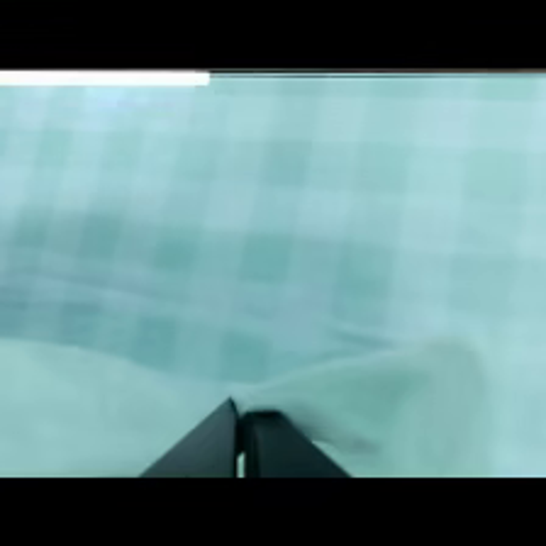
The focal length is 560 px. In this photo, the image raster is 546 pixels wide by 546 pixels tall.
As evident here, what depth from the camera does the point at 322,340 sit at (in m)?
0.417

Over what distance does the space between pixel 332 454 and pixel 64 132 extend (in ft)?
1.296

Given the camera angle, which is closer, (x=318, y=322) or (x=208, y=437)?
(x=208, y=437)

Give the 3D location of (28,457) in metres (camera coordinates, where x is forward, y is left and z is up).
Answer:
(0.487, 0.182, -0.134)

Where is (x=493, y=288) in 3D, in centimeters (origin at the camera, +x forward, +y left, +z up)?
(38.4, -17.6, 1.0)

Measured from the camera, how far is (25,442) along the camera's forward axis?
492 millimetres

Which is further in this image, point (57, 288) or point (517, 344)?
point (57, 288)

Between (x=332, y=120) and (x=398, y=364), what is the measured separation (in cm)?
20.4

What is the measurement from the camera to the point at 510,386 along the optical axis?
1.194ft

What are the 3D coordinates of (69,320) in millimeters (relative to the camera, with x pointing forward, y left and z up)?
(504, 151, -16)

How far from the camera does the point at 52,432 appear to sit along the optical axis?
485mm

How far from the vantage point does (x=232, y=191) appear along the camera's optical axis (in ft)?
1.550

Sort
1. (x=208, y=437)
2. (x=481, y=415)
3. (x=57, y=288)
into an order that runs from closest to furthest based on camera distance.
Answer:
(x=208, y=437)
(x=481, y=415)
(x=57, y=288)

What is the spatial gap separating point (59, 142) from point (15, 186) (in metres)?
0.063

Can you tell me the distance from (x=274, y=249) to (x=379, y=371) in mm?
127

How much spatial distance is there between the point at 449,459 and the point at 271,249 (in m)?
0.201

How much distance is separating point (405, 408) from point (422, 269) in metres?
0.101

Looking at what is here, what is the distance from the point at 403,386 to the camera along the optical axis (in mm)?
388

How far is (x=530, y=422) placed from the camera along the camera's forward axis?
353mm

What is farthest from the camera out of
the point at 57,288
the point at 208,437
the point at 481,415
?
the point at 57,288

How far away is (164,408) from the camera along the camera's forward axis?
450mm

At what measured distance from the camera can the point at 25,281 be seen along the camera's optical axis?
0.530m
